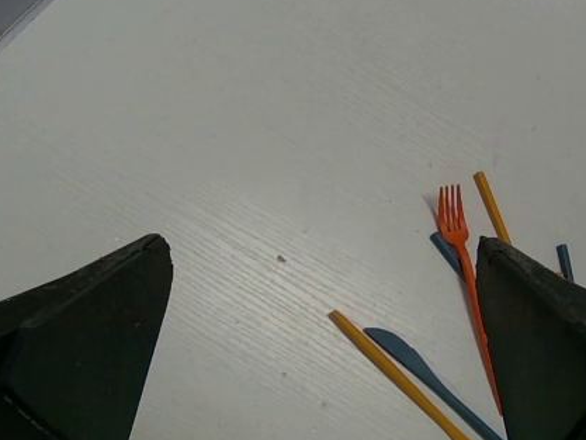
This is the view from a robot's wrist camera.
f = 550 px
[request] From where this photo was taken, how far away is the spot at x=89, y=111?
[reply] ~41.1cm
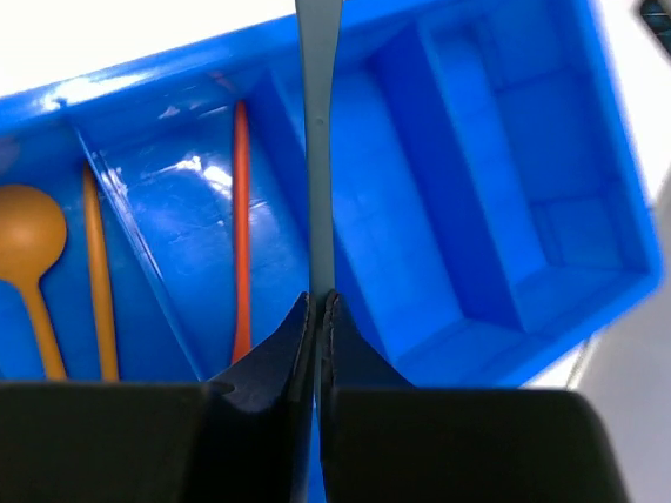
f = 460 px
[request] From where this photo was taken, how far away is the spot at x=94, y=288?
[reply] ~22.4cm
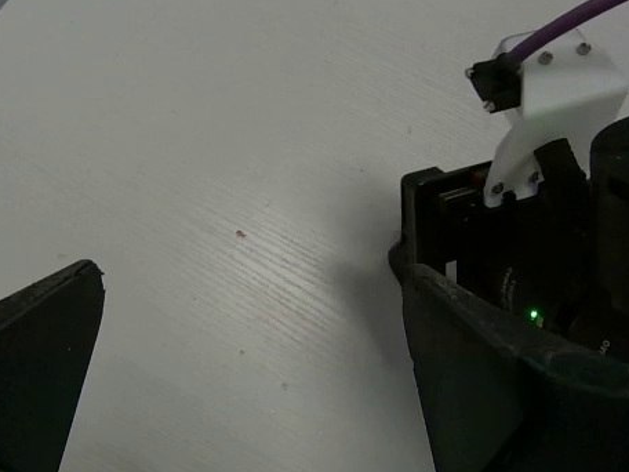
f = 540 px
[request] From where this photo was taken, how far away is the spot at x=294, y=278?
[reply] ~37.2cm
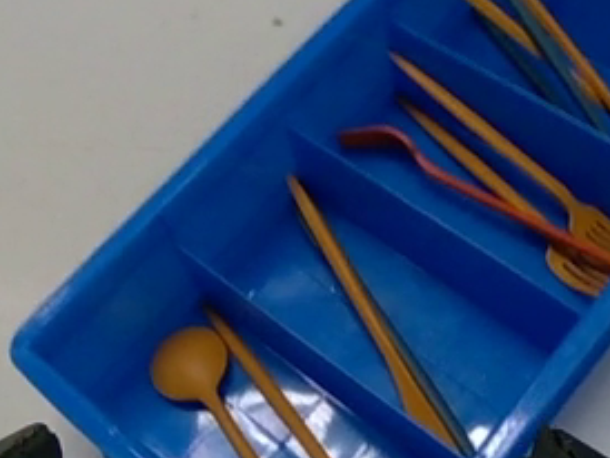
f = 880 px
[request] From where this photo was taken, how far away is the spot at x=139, y=85?
[reply] ~55.7cm
